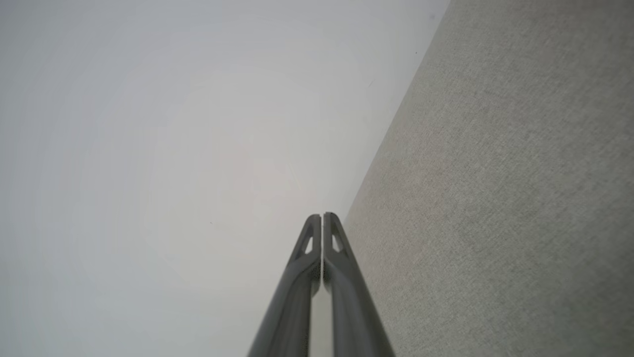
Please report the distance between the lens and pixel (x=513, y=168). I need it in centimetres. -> Roughly 16.1 cm
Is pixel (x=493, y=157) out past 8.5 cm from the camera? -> Yep
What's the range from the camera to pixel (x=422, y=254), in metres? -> Roughly 0.227 m
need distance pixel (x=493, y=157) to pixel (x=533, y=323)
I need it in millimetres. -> Roughly 107 mm
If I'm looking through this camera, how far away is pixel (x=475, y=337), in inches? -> Roughly 6.4 in
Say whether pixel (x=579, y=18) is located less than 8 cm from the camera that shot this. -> Nope
